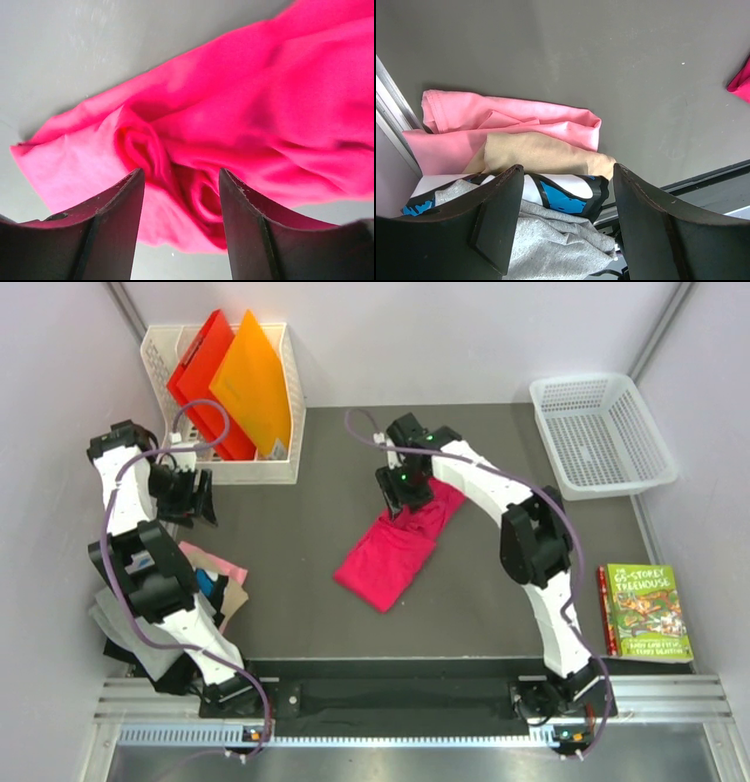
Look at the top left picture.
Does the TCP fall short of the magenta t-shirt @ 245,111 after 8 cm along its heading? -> no
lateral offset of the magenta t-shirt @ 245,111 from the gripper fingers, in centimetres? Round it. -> right: 4 cm
